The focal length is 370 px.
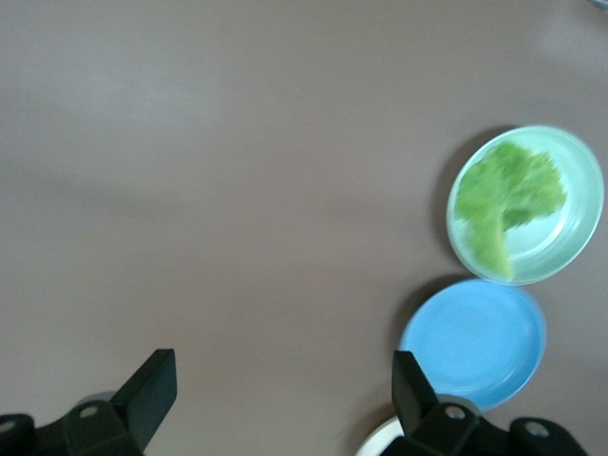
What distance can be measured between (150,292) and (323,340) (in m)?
0.242

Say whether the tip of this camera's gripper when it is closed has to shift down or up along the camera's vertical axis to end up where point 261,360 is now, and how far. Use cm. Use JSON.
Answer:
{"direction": "down", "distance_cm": 11.8}

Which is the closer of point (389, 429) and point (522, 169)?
point (522, 169)

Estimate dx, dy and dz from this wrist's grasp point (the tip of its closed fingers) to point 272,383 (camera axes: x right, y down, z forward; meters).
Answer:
(-0.039, 0.153, 0.359)

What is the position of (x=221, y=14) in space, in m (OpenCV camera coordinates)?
(-0.098, -0.249, 0.419)

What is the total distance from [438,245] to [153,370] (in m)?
0.429

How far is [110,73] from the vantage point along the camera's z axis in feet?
1.399

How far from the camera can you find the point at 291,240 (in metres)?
0.480

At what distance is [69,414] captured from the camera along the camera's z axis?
0.342 feet

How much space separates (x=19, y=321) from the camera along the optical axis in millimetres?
486

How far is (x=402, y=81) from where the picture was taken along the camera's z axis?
443 millimetres

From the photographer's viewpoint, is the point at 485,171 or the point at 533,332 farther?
the point at 533,332

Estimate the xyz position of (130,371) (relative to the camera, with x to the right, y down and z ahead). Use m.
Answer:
(-0.246, 0.195, 0.509)

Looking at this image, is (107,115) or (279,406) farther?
(279,406)

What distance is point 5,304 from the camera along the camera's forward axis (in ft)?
1.575

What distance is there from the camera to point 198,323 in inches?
19.58

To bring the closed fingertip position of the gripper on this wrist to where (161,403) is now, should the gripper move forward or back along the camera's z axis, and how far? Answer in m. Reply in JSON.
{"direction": "back", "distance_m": 0.028}

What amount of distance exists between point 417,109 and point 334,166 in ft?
0.402

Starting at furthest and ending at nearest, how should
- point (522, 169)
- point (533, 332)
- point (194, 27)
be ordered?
point (533, 332), point (522, 169), point (194, 27)

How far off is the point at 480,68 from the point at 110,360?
613 millimetres

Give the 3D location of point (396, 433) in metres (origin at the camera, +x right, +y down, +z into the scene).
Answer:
(0.131, 0.295, 0.535)

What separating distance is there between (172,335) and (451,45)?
514 mm

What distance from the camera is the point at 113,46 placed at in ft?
1.379

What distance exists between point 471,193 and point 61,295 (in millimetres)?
547

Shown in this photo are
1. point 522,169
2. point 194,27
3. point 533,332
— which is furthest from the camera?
point 533,332

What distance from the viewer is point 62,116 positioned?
0.434 metres

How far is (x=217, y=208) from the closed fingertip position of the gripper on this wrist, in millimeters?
332
